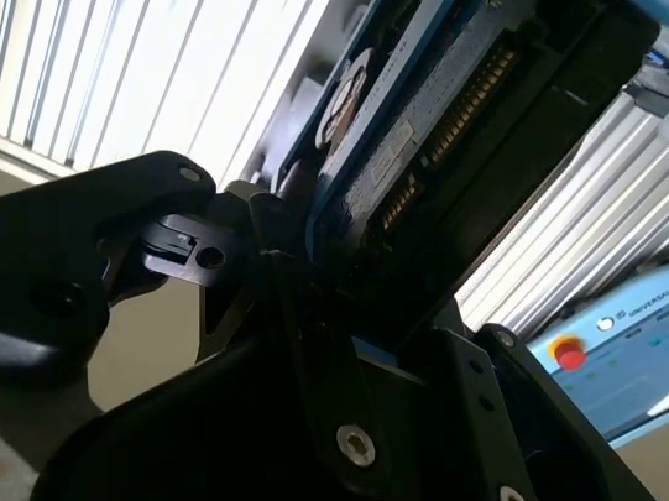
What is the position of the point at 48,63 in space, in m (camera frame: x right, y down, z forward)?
(-0.258, -0.169, 0.426)

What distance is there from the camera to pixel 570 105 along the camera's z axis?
8.5 cm

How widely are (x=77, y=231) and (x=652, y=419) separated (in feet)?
2.359

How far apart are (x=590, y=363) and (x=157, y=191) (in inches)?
22.93

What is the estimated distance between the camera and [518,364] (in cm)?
11.5

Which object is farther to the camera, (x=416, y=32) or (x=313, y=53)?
(x=313, y=53)

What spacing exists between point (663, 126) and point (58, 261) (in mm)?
367

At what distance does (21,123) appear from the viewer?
45.8 centimetres

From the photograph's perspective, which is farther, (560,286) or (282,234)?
(560,286)

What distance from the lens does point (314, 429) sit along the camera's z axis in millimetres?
67

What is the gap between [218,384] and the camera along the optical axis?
0.076 m

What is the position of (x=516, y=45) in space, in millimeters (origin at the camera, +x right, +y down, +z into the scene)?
(32, -36, 86)

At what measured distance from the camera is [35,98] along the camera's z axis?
17.50 inches

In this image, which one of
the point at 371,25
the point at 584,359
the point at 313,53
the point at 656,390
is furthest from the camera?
the point at 656,390

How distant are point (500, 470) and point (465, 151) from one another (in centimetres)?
5.5

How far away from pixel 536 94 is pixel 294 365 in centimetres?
6.2

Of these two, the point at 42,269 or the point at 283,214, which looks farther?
the point at 283,214

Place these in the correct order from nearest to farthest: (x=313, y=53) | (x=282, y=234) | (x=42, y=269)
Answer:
(x=42, y=269) → (x=282, y=234) → (x=313, y=53)

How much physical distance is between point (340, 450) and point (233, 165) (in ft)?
1.434

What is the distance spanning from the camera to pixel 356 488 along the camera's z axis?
0.205ft

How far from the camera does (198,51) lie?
16.43 inches

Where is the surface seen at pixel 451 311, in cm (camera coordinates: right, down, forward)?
(2.9, 1.5, 12.2)

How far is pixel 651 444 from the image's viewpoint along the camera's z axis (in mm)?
1879
